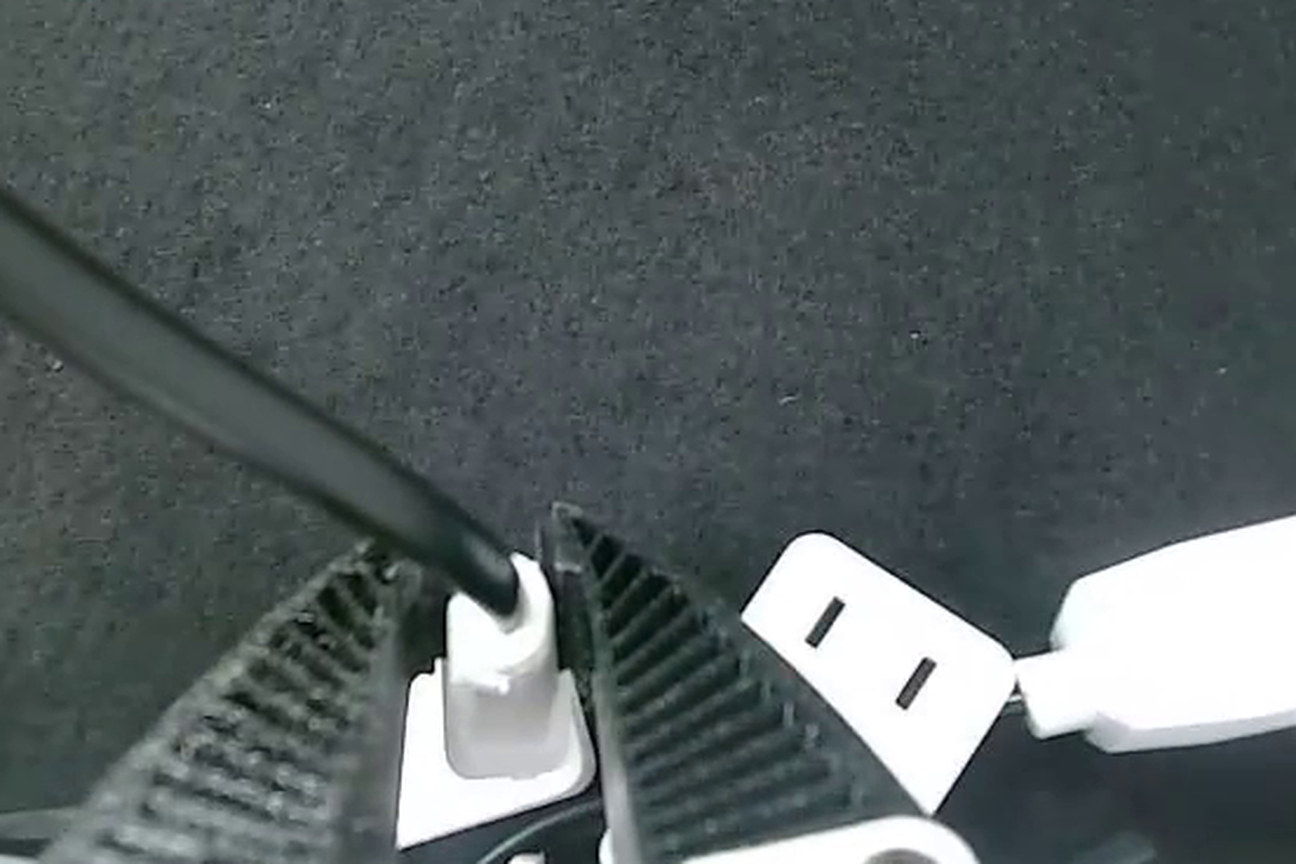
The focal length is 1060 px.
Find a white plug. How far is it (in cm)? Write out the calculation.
Location: (1203, 639)
Opposite edges: (1169, 547), (1208, 741)
Apparent size = sqrt((1208 - 1169)**2 + (741 - 547)**2) = 198 px
Physical size ~ 2.2 cm
Distance from the camera = focal length * physical size / apparent size = 1060 * 2.2 / 198 = 11.8 cm
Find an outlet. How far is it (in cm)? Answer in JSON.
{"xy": [914, 679], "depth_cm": 12.3}
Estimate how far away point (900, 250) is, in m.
0.164
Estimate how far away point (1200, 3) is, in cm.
16.9
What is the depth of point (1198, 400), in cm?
15.0
